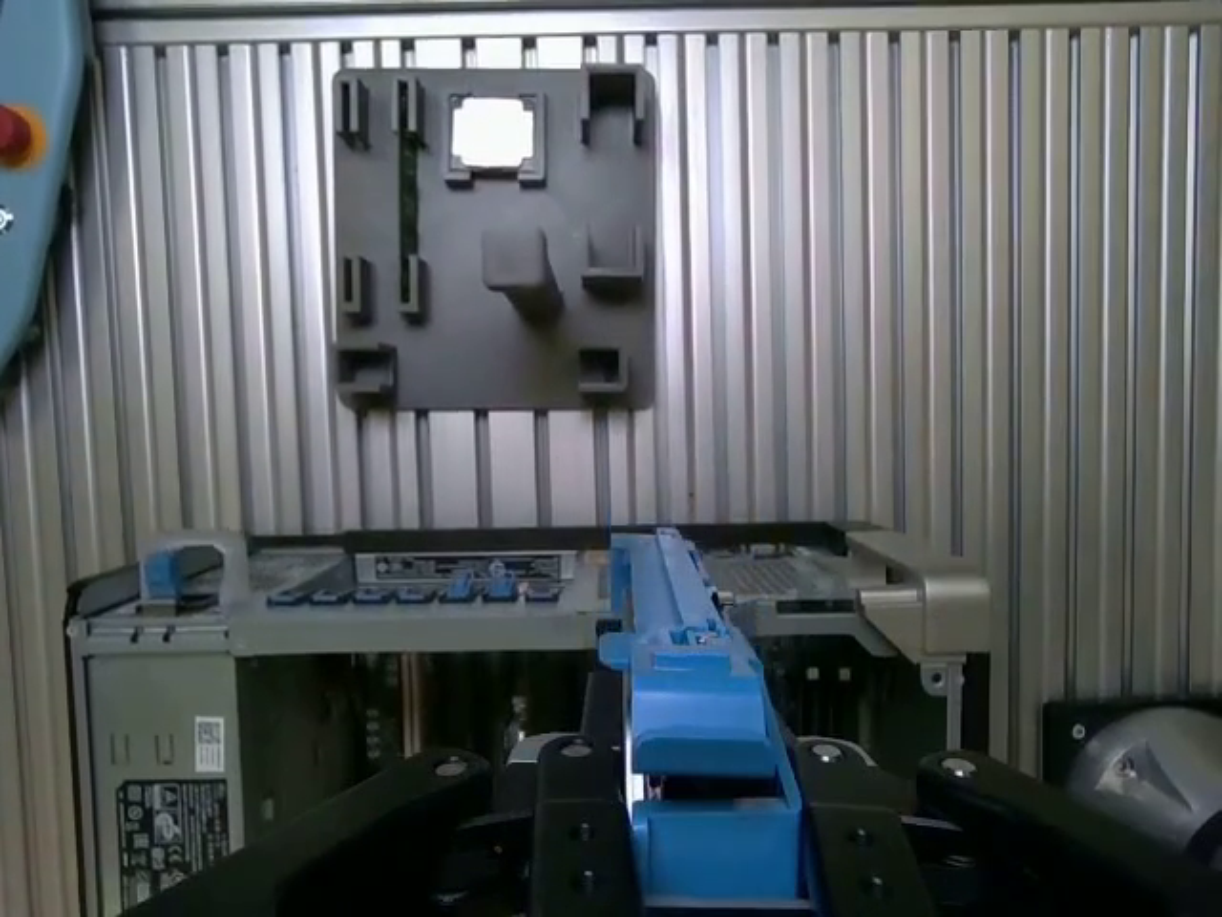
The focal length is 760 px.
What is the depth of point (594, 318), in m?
0.48
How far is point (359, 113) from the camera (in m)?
0.47
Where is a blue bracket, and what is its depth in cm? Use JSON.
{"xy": [711, 845], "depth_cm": 9.9}
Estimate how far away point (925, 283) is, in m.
0.50
